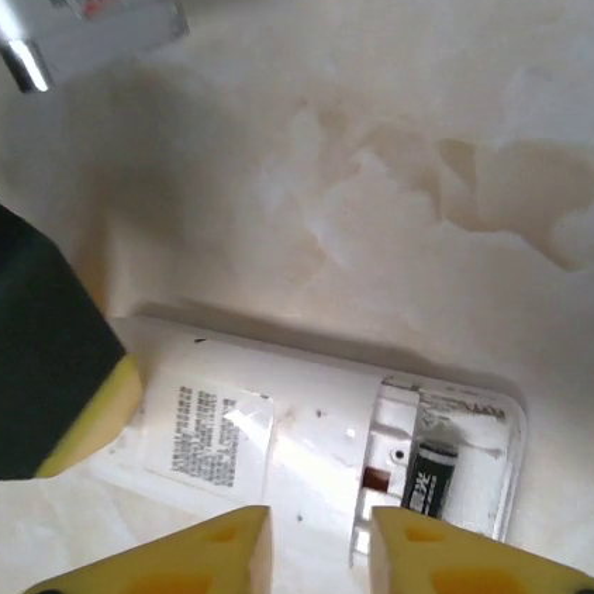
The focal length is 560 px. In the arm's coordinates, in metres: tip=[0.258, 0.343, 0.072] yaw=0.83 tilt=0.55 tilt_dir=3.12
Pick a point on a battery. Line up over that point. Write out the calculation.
Battery: at (434, 475)
Going straight down, the gripper lands at: (396, 454)
Gap right in the image ≈ 0.009 m
Gap up in the image ≈ -0.005 m
Image right, in the arm's axes = (cos(yaw), sin(yaw)) = (cos(0.83), sin(0.83)) = (0.675, 0.738)
Image up, in the arm's axes = (-sin(yaw), cos(yaw)) = (-0.738, 0.675)
Move = gap right × image right + gap up × image up = 0.009 × (0.675, 0.738) + (-0.005) × (-0.738, 0.675) = (0.010, 0.003) m
Target = tip + move = (0.258, 0.343) + (0.010, 0.003) = (0.268, 0.346) m
Length of the move = √(0.010² + 0.003²) = 0.010 m
Lined up before moving (within 0.02 m)? 0.010 < 0.02, so yes
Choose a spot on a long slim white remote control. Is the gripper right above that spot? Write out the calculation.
Long slim white remote control: at (269, 428)
Going straight down, the gripper lands at: (396, 454)
Gap right in the image ≈ -0.034 m
Gap up in the image ≈ 0.004 m
Image right, in the arm's axes = (cos(yaw), sin(yaw)) = (cos(0.83), sin(0.83)) = (0.675, 0.738)
Image up, in the arm's axes = (-sin(yaw), cos(yaw)) = (-0.738, 0.675)
Move = gap right × image right + gap up × image up = -0.034 × (0.675, 0.738) + 0.004 × (-0.738, 0.675) = (-0.026, -0.022) m
Target = tip + move = (0.258, 0.343) + (-0.026, -0.022) = (0.232, 0.321) m
Length of the move = √((-0.026)² + (-0.022)²) = 0.034 m
Lined up (within 0.02 m)? 0.034 ≥ 0.02, so no
